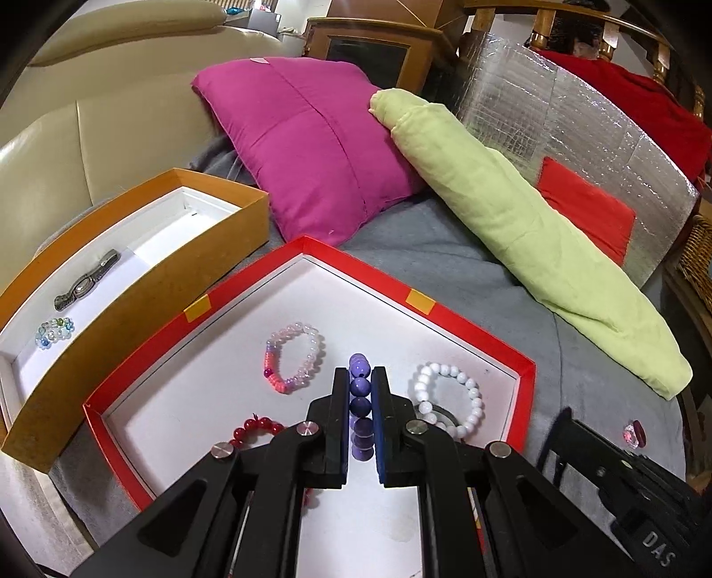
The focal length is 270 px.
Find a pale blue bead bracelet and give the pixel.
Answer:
(54,333)

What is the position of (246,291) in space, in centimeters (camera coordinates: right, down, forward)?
(-10.0, -1.3, 23.6)

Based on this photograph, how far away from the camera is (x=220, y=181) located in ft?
0.908

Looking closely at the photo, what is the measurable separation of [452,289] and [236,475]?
30.6 cm

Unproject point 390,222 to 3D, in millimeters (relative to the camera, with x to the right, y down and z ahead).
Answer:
(50, -120, 379)

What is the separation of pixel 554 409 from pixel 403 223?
0.318 meters

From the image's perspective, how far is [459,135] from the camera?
315 millimetres

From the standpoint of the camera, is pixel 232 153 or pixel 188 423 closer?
pixel 188 423

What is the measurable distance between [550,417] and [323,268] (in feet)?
0.968

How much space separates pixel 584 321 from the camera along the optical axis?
335mm

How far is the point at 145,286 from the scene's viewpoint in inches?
6.47

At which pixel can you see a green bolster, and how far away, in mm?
(512,222), 326 mm

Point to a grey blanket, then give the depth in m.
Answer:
[445,254], 0.338 m

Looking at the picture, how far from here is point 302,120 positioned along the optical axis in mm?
293

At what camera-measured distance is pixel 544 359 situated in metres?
0.274

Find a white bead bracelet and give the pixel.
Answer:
[450,395]

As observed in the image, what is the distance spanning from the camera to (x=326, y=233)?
314mm

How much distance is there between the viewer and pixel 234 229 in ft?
0.780

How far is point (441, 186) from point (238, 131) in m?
0.288

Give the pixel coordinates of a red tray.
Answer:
[527, 378]

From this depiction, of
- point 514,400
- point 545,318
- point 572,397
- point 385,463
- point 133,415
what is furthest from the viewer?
point 545,318

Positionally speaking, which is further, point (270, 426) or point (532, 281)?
point (532, 281)

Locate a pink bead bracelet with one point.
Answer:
[295, 357]
